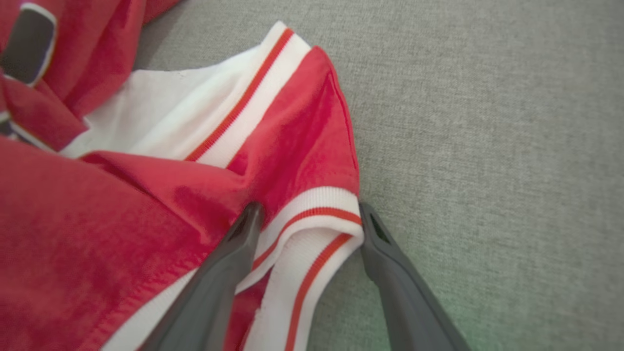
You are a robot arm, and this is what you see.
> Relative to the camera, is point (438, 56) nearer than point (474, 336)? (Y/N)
N
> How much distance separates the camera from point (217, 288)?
2.6 inches
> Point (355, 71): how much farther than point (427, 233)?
1.1 inches
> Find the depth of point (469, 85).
4.2 inches
